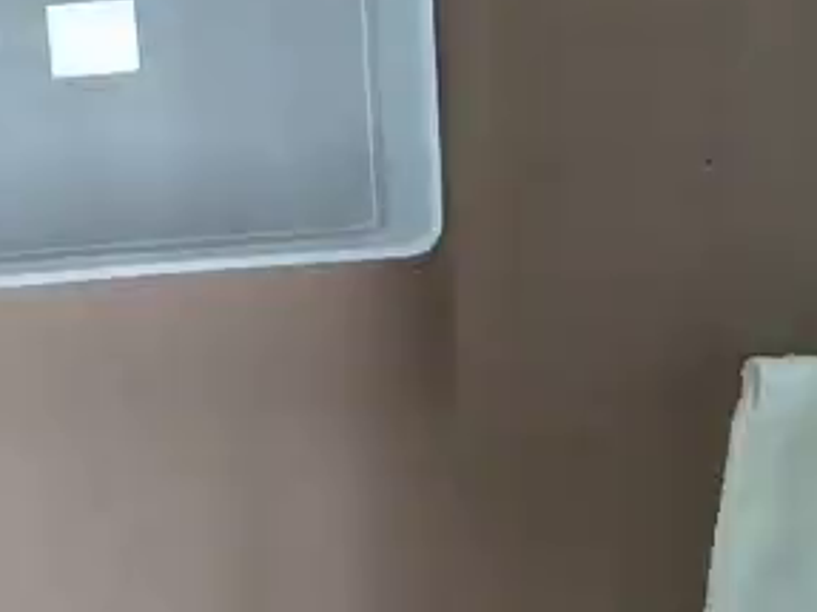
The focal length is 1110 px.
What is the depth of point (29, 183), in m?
0.582
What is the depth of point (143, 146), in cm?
58.0
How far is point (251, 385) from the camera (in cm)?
60.2
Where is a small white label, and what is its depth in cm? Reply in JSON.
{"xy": [92, 35], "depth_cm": 56.9}
